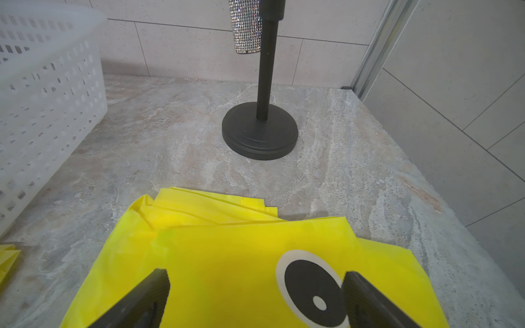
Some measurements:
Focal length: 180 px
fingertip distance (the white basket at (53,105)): 0.23 m
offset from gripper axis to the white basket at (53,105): left 0.19 m; up 0.06 m
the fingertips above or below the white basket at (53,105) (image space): below
